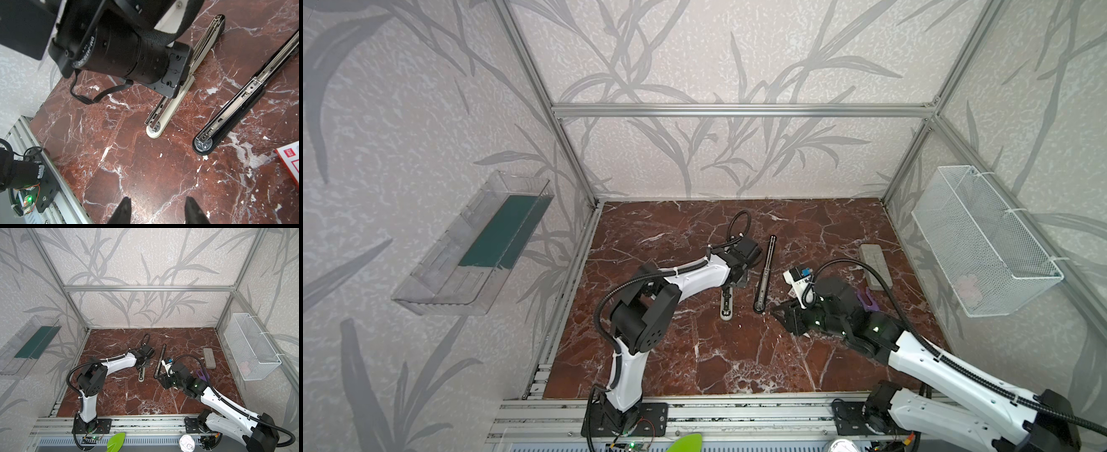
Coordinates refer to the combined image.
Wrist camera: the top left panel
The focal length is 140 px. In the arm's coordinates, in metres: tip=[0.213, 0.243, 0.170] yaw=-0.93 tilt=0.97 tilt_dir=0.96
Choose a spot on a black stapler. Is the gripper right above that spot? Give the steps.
Black stapler: at (259, 84)
Going straight down, the gripper lands at: (194, 196)
Error right in the picture ≈ 0.126 m
Error up in the picture ≈ 0.153 m
Picture right, in the arm's axes = (cos(yaw), sin(yaw)) = (cos(-0.93), sin(-0.93)) = (0.598, -0.802)
Picture up, in the arm's axes = (-sin(yaw), cos(yaw)) = (0.802, 0.598)
Move = error right × picture right + error up × picture up = 0.126 × (0.598, -0.802) + 0.153 × (0.802, 0.598) = (0.198, -0.010) m
Target = tip + move = (0.213, 0.243) + (0.198, -0.010) = (0.411, 0.233) m
Length of the move = √(0.198² + (-0.010)²) = 0.198 m
Lined up (within 0.02 m)? 0.198 ≥ 0.02, so no
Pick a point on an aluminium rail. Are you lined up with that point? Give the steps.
Aluminium rail: at (65, 191)
Going straight down, the gripper lands at: (194, 196)
Error right in the picture ≈ -0.305 m
Error up in the picture ≈ 0.007 m
Picture right, in the arm's axes = (cos(yaw), sin(yaw)) = (cos(-0.93), sin(-0.93)) = (0.598, -0.802)
Picture up, in the arm's axes = (-sin(yaw), cos(yaw)) = (0.802, 0.598)
Move = error right × picture right + error up × picture up = -0.305 × (0.598, -0.802) + 0.007 × (0.802, 0.598) = (-0.177, 0.249) m
Target = tip + move = (0.213, 0.243) + (-0.177, 0.249) = (0.036, 0.492) m
Length of the move = √((-0.177)² + 0.249²) = 0.305 m
Lined up (within 0.02 m)? 0.305 ≥ 0.02, so no
